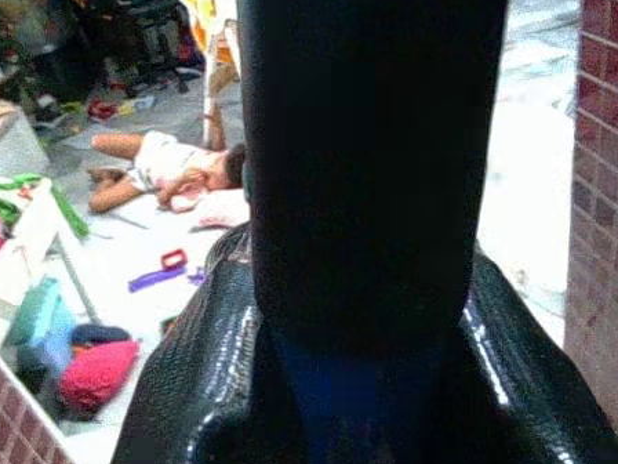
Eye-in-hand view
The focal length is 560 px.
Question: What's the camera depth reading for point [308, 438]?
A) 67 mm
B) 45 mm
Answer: A

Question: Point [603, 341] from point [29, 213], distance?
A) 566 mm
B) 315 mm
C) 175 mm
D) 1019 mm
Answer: D

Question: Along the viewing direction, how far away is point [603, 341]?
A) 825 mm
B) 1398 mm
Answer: A

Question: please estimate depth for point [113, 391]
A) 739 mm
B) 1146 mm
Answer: B

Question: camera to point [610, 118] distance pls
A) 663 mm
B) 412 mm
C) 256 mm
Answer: A

